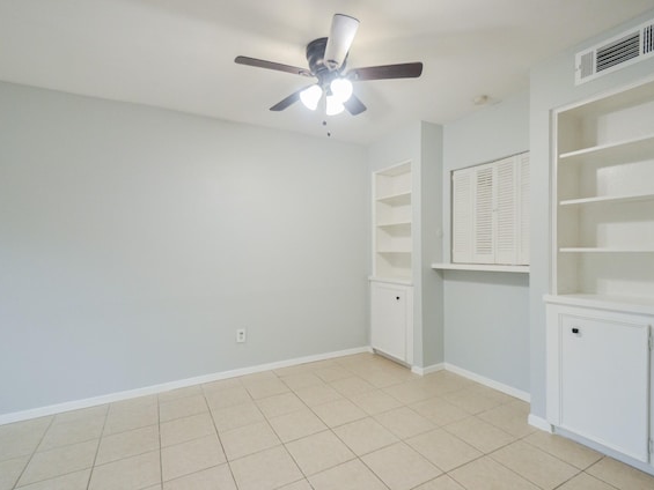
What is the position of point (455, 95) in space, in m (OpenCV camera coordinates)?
(1.09, -1.27, 2.72)

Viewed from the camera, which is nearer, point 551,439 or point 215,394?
point 551,439

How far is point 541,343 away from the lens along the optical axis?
2287 mm

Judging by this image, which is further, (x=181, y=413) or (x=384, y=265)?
(x=384, y=265)

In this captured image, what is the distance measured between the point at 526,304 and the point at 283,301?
91.1 inches

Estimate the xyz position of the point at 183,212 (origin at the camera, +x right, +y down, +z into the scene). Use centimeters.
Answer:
(-136, -31, 304)

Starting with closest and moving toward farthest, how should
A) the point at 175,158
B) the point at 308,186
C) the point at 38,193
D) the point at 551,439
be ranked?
the point at 551,439 < the point at 38,193 < the point at 175,158 < the point at 308,186

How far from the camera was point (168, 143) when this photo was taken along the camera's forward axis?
9.77 ft

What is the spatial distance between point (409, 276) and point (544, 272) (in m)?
1.67

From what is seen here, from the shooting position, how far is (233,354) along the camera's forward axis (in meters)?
3.24

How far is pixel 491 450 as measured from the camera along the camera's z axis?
6.69 ft

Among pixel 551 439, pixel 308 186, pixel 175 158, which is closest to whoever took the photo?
pixel 551 439

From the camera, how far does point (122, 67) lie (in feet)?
7.45

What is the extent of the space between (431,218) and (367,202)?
0.95 m

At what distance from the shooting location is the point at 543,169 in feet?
7.38

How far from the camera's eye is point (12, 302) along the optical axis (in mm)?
2434

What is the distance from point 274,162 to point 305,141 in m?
0.46

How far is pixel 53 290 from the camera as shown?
256 cm

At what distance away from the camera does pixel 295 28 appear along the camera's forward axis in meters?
1.87

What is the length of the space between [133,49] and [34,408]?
277 cm

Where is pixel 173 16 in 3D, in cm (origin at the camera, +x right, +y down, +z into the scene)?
(-86, -127, 178)

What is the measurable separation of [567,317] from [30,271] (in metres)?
3.92

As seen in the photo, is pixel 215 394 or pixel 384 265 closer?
pixel 215 394
